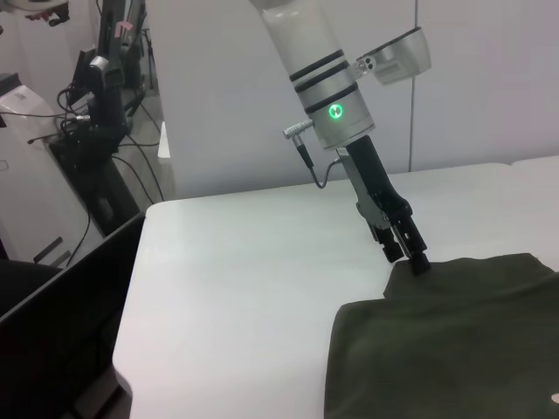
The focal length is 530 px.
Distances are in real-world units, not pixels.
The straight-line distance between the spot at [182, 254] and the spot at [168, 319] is 14.5 cm.
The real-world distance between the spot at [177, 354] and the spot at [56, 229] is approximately 153.0 cm.
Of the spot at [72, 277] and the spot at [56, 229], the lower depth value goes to the spot at [72, 277].
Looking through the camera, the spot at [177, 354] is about 50.5 cm away.
